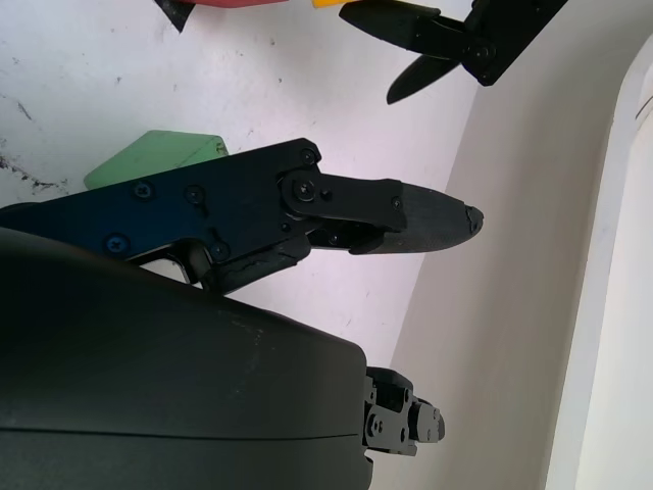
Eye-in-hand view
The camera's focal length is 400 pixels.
Work out whether pixel (324, 279) or the green block at (153, 159) is the more distant one. Pixel (324, 279).
Tell me the distance from the viewpoint to pixel (195, 212). (in inches) Around 3.2 in.
How far from the camera would you say pixel (603, 85) is, in inches? Around 40.7 in.
Estimate the true distance between the green block at (153, 159) and pixel (455, 137). (in inches) Around 25.8 in.
Quick one: depth of pixel (532, 313), in inches? Around 32.4 in.
Is pixel (338, 77) nearer to the camera than pixel (455, 137), or the other way round? Pixel (338, 77).
Measure the straight-line distance from pixel (505, 388) to pixel (324, 279). (in inches) Around 20.9 in.
